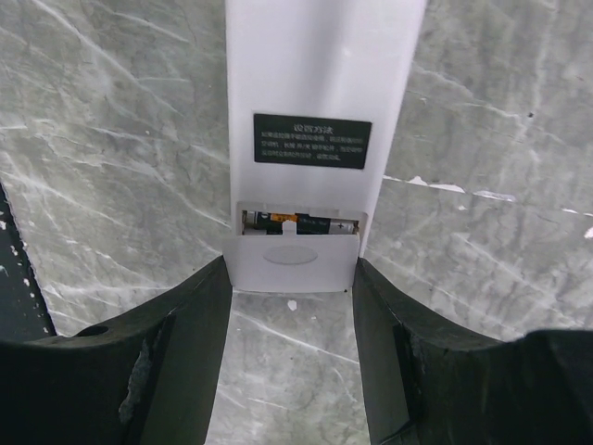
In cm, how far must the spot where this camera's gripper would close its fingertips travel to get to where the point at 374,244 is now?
4.2

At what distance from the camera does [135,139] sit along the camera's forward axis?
5.45 inches

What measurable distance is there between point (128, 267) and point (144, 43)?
0.108 metres

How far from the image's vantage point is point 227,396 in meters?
0.254

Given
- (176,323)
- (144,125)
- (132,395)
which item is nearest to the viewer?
(132,395)

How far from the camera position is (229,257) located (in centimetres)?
13.8

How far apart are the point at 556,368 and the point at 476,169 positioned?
0.406 feet

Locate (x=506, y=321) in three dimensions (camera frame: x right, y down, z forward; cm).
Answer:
(11.1, 5.5, 19.7)

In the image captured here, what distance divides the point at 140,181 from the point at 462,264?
0.490 ft

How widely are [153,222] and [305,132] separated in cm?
8.8

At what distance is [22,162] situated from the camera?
5.75 inches

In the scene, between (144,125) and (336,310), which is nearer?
(144,125)

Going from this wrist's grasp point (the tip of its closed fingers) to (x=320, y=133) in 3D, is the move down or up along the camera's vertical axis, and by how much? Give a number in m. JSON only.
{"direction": "up", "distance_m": 0.046}

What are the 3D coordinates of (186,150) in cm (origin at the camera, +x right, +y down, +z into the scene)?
(-4.5, -2.7, 14.1)

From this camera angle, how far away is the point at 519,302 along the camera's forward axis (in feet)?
0.615

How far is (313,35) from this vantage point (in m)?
0.098

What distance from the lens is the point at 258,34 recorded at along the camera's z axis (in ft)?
0.323

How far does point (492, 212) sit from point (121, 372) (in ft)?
0.483

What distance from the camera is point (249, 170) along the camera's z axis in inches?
4.87

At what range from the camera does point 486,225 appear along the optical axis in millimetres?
158

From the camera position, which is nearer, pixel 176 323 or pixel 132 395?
pixel 132 395

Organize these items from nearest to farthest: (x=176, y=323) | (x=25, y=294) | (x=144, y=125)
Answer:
1. (x=176, y=323)
2. (x=144, y=125)
3. (x=25, y=294)

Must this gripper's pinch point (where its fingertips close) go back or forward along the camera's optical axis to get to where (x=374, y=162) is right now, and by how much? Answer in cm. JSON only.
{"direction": "back", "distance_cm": 2.9}

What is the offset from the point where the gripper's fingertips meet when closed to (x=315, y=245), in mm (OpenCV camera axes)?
(10, -9, -13)

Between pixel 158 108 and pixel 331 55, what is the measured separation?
67 mm

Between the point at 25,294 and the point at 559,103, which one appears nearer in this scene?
the point at 559,103

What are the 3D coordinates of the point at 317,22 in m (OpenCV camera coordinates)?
(0.004, -0.053, 0.096)
